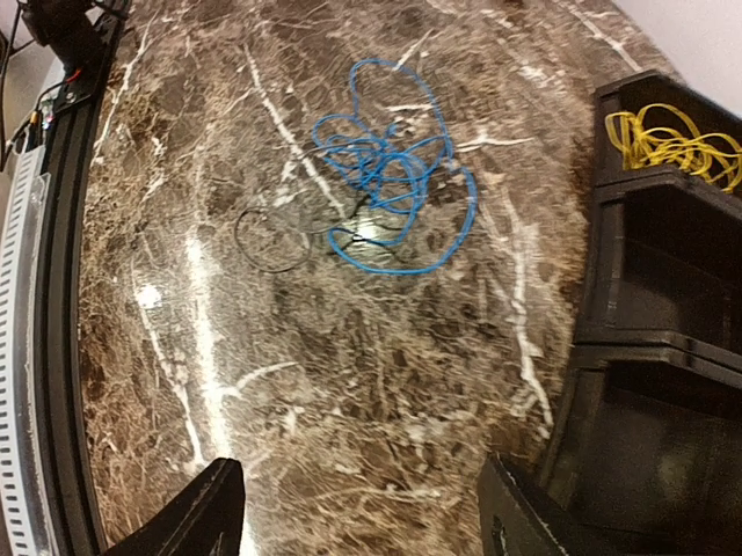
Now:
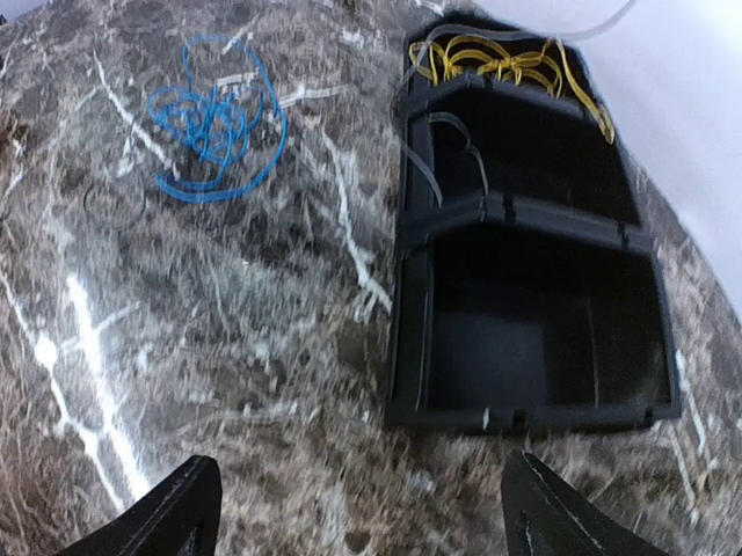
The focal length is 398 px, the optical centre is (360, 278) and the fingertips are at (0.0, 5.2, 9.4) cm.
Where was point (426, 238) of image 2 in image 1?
[602, 364]
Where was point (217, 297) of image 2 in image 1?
[379, 371]
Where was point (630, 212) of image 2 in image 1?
out of view
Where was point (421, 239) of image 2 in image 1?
[597, 363]
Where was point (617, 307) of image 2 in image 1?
out of view
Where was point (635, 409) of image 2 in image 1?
out of view
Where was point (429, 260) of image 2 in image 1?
[601, 383]
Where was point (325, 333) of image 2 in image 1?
[480, 424]
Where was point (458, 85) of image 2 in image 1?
[659, 183]
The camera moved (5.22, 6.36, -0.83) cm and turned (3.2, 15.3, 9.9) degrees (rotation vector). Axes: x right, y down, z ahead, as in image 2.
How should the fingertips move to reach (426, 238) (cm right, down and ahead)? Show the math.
Match in image 1: (602, 364)
Lens distortion: large, but it mostly cancels out here
With the camera's turn undone = (602, 364) rotated by (-3.2, -15.3, -9.9) degrees = (487, 346)
Shift in y = 346 - 238 = 108 px
Pixels from centre = 346 - 278 = 68 px
Depth = (focal length * move down - pixels from centre * move ahead) / shift = (398 * 6.36 - 68 * (-0.83)) / 108 = (2531.28 - (-56.44)) / 108 = 2587.72 / 108 = 24.0 cm
Right of the camera = (x - centre x) * depth / focal length = (426 - 360) * 24.0 / 398 = 4.0 cm
Down from the camera = (y - centre y) * depth / focal length = (238 - 278) * 24.0 / 398 = -2.4 cm
Offset = (right, down, depth) - fingertips = (4.0, -2.4, 24.0) - (0.0, 5.2, 9.4) = (4.0, -7.6, 14.6) cm
Between the fingers? no
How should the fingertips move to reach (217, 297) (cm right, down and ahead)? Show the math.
Match in image 1: (379, 371)
Lens distortion: small
With the camera's turn undone = (379, 371) rotated by (-3.2, -15.3, -9.9) degrees = (290, 401)
Shift in y = 401 - 297 = 104 px
Pixels from centre = 401 - 278 = 123 px
Depth = (focal length * move down - pixels from centre * move ahead) / shift = (398 * 6.36 - 123 * (-0.83)) / 104 = (2531.28 - (-102.09)) / 104 = 2633.37 / 104 = 25.3 cm
Right of the camera ≈ -9.5 cm
Down from the camera ≈ 1.2 cm
Offset = (right, down, depth) - fingertips = (-9.5, 1.2, 25.3) - (0.0, 5.2, 9.4) = (-9.5, -4.0, 15.9) cm
Between the fingers? no
